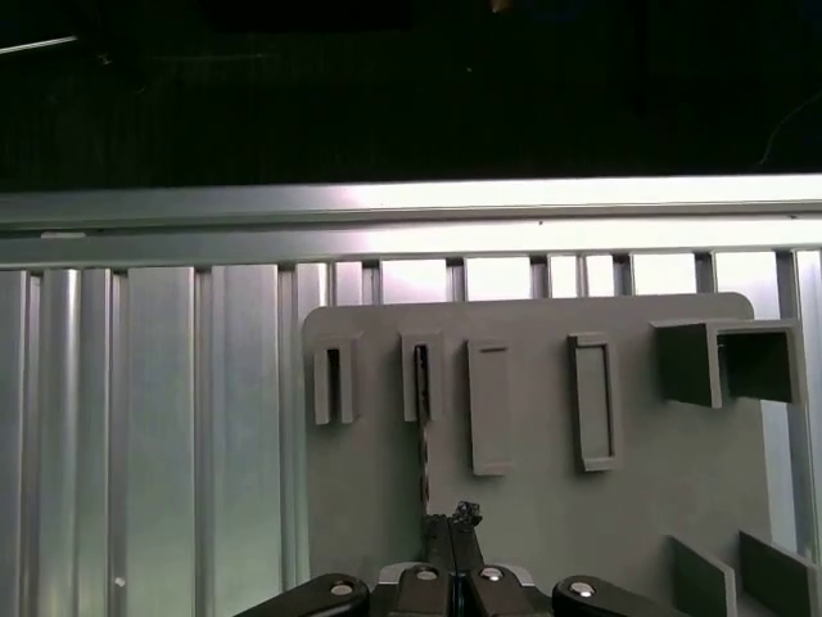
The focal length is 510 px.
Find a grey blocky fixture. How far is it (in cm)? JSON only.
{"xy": [689, 481], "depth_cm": 22.8}
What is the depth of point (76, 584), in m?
0.229
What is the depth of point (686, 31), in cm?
107.6
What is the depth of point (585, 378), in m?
0.222
